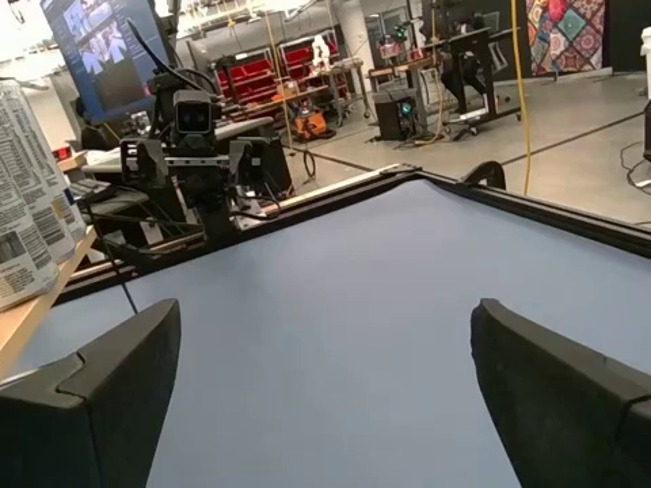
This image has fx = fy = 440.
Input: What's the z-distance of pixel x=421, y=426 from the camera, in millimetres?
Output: 321 millimetres
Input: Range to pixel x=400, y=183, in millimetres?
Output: 839 millimetres
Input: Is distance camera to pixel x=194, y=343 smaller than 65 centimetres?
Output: yes
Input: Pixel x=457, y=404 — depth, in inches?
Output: 13.1 inches
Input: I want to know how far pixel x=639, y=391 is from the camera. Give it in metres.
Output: 0.068 metres
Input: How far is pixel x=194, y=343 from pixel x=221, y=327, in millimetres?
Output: 37 millimetres
